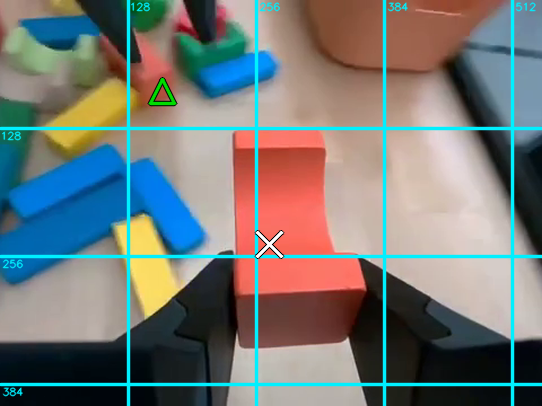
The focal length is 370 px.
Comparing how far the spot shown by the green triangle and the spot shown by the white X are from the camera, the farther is the spot shown by the green triangle.
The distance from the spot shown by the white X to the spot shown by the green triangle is 9.5in.
